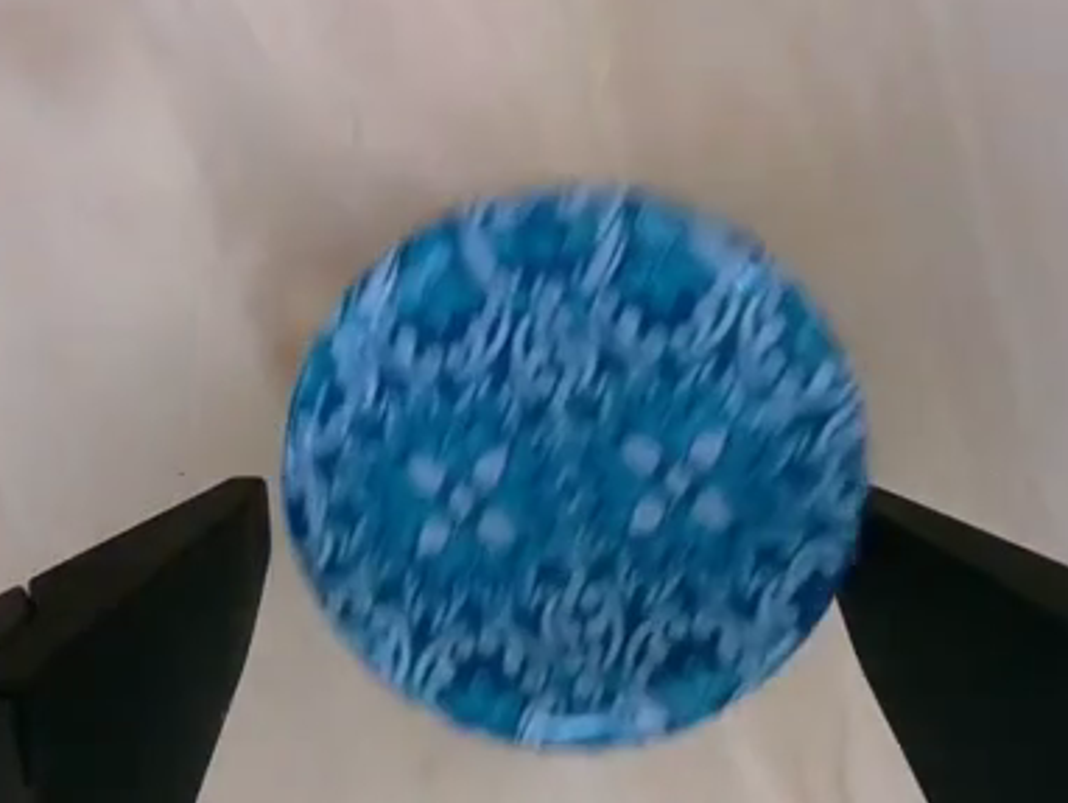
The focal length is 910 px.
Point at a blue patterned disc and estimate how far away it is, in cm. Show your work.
Position in the image: (571, 465)
Edges: (283, 468), (865, 468)
Span in pixels = 865 - 283 = 582 px
Physical span ≈ 6.1 cm
Depth = focal length * physical span / span in pixels = 910 * 6.1 / 582 = 9.5 cm
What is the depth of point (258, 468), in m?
0.14
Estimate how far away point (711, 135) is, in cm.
12.8
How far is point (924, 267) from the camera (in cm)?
12.9
